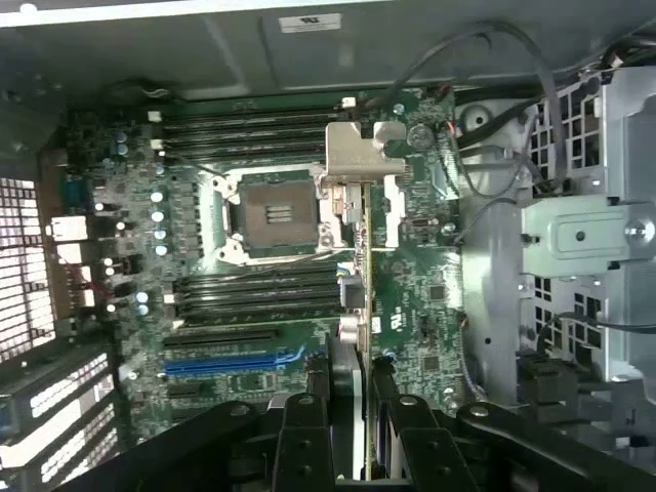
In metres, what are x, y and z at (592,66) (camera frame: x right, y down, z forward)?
(0.192, -0.134, 0.289)

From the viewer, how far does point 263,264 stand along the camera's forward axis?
0.32 m

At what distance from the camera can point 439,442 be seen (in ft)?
0.28

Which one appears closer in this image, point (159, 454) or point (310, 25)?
point (159, 454)

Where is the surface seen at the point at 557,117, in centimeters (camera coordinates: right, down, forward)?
(13.4, -7.8, 23.3)

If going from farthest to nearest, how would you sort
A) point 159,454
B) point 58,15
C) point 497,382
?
point 497,382 > point 58,15 > point 159,454

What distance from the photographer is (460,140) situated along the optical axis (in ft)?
1.06

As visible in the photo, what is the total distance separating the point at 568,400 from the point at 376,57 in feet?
0.82

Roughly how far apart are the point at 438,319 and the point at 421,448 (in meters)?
0.25

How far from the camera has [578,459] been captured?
3.16 inches

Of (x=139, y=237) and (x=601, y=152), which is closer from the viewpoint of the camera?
(x=601, y=152)

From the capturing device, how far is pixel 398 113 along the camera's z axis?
1.018 ft

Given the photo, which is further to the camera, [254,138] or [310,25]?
[254,138]

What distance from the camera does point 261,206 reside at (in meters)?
0.31

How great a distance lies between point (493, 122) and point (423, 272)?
0.13m

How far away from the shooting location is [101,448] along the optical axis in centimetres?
29.6

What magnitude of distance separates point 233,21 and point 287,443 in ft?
0.62

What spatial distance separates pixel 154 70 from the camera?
0.827 ft

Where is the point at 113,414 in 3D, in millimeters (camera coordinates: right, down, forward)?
(-168, 129, 315)

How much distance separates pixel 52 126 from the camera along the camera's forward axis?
26.1 cm

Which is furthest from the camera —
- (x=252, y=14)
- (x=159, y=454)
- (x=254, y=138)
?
(x=254, y=138)

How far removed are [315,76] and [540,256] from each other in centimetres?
19.0

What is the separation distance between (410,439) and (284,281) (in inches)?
9.41
